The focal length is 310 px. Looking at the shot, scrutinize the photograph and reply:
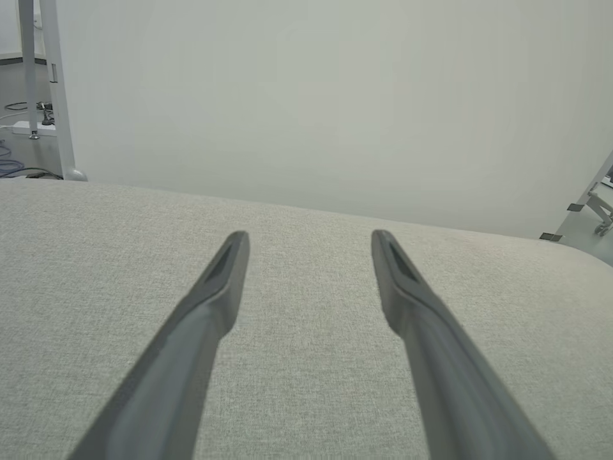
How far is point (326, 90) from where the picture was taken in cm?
60.0

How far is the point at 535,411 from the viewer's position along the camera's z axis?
9.91 inches

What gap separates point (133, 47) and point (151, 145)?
0.187 m

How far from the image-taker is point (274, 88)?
0.594 m

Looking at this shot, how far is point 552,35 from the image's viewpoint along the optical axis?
0.560 metres

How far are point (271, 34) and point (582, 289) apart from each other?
645 millimetres

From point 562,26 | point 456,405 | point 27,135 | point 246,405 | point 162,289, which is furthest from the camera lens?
point 27,135

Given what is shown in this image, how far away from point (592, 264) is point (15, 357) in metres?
0.791

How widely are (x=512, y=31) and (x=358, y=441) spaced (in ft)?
2.316

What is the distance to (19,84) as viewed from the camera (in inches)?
72.66

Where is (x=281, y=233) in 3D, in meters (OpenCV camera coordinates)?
(-0.031, 0.004, 0.391)

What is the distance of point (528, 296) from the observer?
0.390 meters

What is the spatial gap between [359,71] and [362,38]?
56 mm

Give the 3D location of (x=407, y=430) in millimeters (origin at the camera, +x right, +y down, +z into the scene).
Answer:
(70, 139, 218)

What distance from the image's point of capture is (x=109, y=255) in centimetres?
29.4

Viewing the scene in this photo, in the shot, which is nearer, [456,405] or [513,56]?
[456,405]

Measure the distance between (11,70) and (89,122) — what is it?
2.436 meters

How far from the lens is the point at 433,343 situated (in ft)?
0.223

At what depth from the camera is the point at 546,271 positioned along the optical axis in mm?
469

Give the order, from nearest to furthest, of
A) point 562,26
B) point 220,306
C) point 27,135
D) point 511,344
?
point 220,306
point 511,344
point 562,26
point 27,135

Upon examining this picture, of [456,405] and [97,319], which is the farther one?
[97,319]

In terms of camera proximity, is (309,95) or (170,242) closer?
(170,242)

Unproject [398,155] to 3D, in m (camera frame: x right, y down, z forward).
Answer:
(0.201, -0.164, 0.680)
